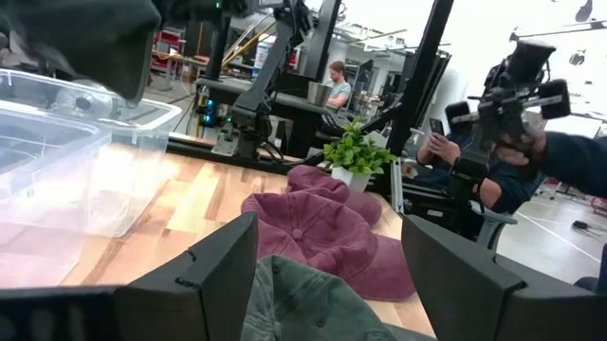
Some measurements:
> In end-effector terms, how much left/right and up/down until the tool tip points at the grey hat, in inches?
0.4 in to the left and 6.5 in down
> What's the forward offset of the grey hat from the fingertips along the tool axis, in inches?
5.2 in
